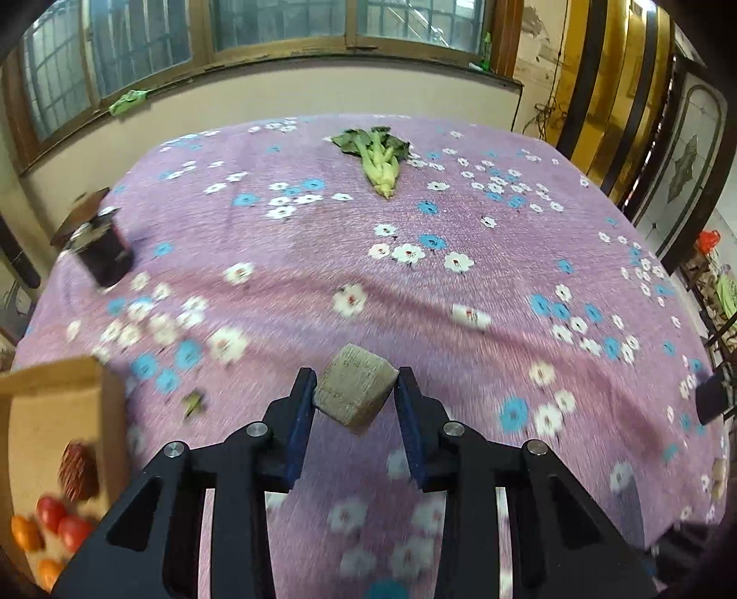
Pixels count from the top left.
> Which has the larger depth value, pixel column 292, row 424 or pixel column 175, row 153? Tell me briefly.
Pixel column 175, row 153.
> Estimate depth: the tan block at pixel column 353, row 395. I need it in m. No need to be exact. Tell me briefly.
It's roughly 0.10 m from the lens.
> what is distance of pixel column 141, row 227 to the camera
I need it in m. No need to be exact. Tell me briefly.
0.26 m from the camera.
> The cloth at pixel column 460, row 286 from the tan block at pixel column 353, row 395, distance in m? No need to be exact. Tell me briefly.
They're about 0.15 m apart.
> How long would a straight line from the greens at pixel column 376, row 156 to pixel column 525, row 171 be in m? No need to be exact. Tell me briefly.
I get 0.27 m.
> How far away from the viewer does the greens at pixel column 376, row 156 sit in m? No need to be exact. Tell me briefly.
I'd say 0.30 m.
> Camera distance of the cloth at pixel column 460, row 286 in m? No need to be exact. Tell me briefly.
Close to 0.21 m.
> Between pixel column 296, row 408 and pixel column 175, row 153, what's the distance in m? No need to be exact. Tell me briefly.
It's about 0.52 m.
